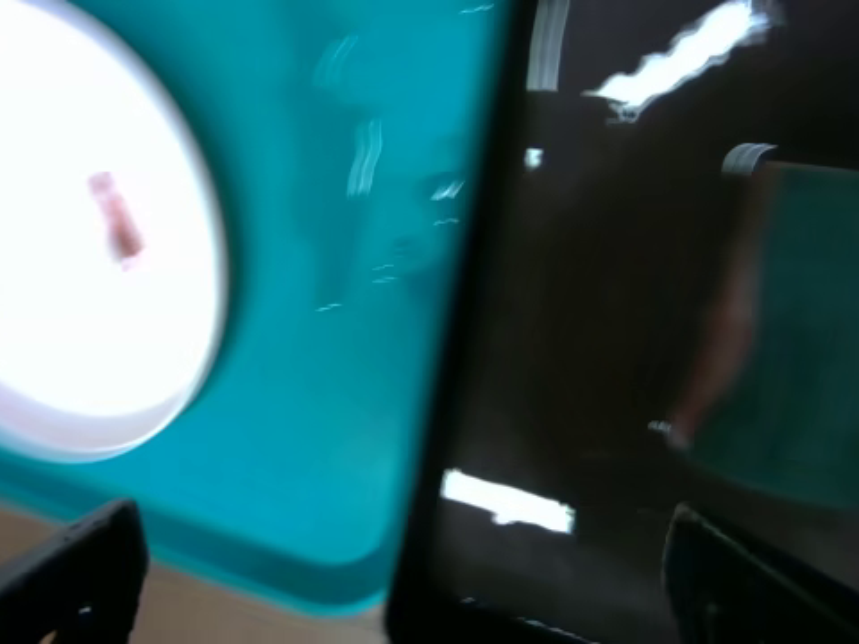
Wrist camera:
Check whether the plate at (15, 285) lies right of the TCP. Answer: no
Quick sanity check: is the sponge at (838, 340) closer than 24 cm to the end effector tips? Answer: yes
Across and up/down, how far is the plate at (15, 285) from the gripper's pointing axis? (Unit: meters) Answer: 0.174 m left; 0.022 m down
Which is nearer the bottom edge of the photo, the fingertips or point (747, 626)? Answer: point (747, 626)
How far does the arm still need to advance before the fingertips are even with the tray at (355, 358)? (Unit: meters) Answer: about 0.127 m
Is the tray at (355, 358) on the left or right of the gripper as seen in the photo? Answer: left
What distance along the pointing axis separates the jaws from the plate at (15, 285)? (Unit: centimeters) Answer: about 16.7 cm
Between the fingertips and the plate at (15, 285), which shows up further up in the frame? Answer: the plate at (15, 285)
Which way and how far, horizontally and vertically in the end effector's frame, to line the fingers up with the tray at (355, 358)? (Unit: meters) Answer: 0.019 m left; 0.036 m down
